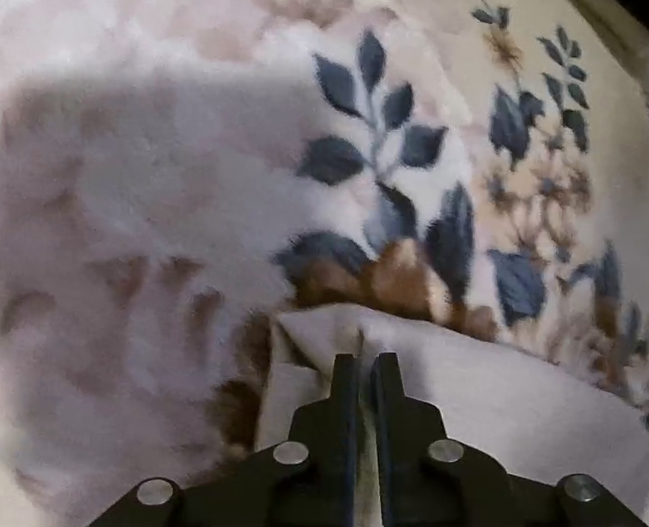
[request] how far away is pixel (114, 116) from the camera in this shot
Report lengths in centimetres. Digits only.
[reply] 12.9
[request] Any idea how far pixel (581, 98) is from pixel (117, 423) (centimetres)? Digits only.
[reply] 31.4
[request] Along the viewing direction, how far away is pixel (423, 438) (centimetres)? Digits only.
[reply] 8.6
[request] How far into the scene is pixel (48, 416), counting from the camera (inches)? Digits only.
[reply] 4.7
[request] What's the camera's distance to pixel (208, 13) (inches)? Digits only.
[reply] 5.6
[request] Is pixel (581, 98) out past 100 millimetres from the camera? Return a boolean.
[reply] True
